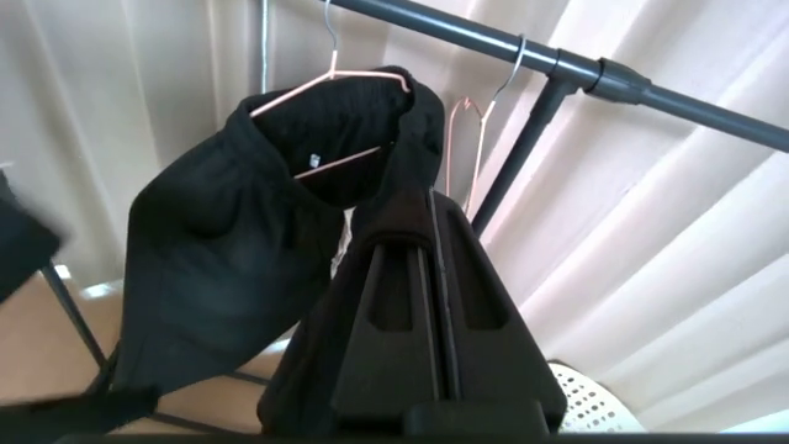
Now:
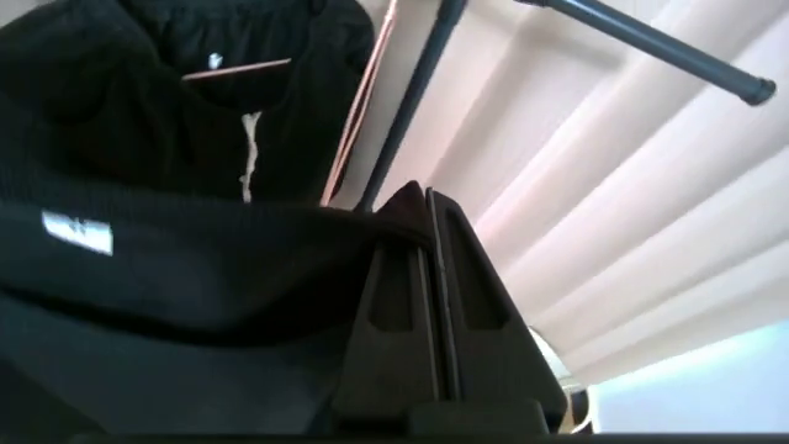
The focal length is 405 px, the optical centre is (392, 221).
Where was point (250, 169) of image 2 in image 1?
[342, 252]
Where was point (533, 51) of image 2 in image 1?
[597, 122]
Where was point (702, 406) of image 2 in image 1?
out of view
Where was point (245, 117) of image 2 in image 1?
[346, 210]
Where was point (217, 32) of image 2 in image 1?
[317, 136]
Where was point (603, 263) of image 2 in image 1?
[677, 317]
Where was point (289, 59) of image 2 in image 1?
[376, 148]
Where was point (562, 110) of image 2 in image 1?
[631, 175]
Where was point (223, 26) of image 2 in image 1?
[324, 131]
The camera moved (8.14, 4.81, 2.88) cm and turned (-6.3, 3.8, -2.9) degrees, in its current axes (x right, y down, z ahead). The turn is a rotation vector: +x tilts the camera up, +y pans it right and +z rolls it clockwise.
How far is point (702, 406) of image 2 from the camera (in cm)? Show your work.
Same point in image 1: out of view, so can't triangulate
Depth ≈ 104.8 cm
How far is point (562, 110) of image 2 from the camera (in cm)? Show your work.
Same point in image 1: (631, 175)
Lens distortion: small
Without the rotation = (631, 175) rotated by (6.3, -3.8, 2.9) degrees = (603, 143)
Shift in x = 603 - 562 = 41 px
Pixels from centre = 603 - 392 = 211 px
Depth = (focal length × move right - pixels from centre × move ahead) / shift = (405 × 8.14 - 211 × 2.88) / 41 = (3296.7 - 607.68) / 41 = 2689.02 / 41 = 65.6 cm
